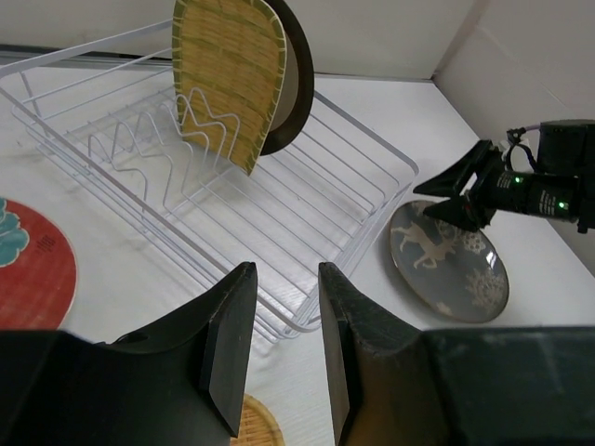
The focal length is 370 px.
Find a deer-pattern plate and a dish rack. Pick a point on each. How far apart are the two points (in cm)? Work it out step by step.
Deer-pattern plate: pixel (451, 265), depth: about 56.5 cm
Dish rack: pixel (317, 200), depth: about 55.9 cm
Offset across the image: about 23.2 cm
Depth offset = 56.5 - 55.9 = 0.6 cm
Total distance = sqrt(offset across the image^2 + depth offset^2) = sqrt(23.2^2 + 0.6^2) = 23.2 cm
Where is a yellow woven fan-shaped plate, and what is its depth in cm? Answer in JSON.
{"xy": [228, 42], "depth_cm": 43.3}
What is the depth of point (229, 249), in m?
0.461
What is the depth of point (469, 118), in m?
0.926
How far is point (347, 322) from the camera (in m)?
0.084
